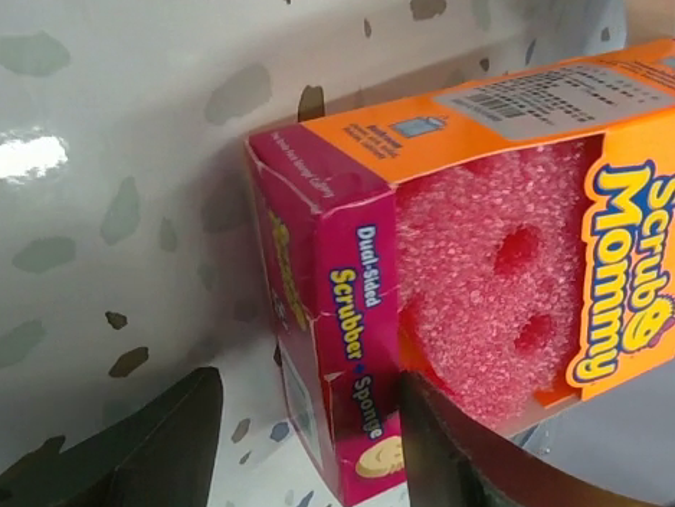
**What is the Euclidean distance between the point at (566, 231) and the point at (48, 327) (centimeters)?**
About 12 cm apart.

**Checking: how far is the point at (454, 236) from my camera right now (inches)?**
I'd say 5 in.

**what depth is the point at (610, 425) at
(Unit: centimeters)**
Depth: 52 cm.

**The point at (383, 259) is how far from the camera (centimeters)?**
12 cm from the camera.

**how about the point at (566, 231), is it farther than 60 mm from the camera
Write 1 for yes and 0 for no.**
1

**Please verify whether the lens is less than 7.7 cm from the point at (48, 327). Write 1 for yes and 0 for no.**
0

